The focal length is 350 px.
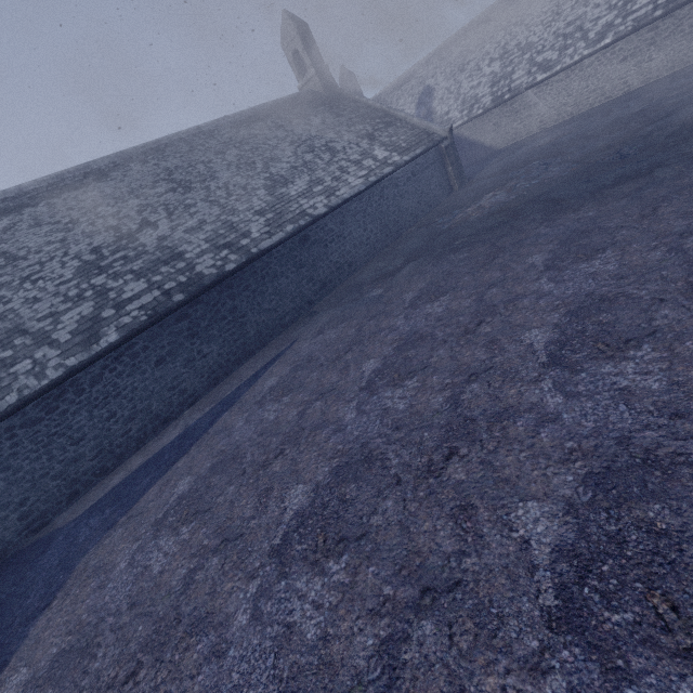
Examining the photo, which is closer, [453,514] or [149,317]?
[453,514]

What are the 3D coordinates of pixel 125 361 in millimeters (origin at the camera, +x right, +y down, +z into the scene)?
(-6356, 420, 9945)

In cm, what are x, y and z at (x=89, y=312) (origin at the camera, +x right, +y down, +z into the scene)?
(-753, -100, 1015)

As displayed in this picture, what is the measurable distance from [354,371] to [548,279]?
4483 millimetres

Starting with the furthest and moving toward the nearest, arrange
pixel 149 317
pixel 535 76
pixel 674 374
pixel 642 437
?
1. pixel 535 76
2. pixel 149 317
3. pixel 674 374
4. pixel 642 437

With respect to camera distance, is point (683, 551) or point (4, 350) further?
point (4, 350)

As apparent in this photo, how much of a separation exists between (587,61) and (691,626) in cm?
2913

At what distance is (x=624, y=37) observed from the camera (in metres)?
19.2

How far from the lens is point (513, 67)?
24172mm

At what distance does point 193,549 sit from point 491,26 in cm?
3732

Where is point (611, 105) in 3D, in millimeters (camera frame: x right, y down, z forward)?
(14947, -13602, 19562)

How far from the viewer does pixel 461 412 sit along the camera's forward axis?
5.18 metres

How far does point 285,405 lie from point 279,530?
3.40 metres

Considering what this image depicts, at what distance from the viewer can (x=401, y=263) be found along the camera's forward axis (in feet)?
43.6

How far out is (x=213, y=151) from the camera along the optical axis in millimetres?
16312

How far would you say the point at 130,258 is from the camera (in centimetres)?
1162

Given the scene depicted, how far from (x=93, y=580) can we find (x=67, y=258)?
1005 cm

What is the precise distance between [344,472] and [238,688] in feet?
8.48

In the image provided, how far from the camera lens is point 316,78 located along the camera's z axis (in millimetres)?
21219

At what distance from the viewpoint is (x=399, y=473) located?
4.77m

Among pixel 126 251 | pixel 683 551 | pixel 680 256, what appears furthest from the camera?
pixel 126 251

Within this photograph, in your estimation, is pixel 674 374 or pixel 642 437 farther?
pixel 674 374

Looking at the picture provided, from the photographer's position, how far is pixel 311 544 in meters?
4.50
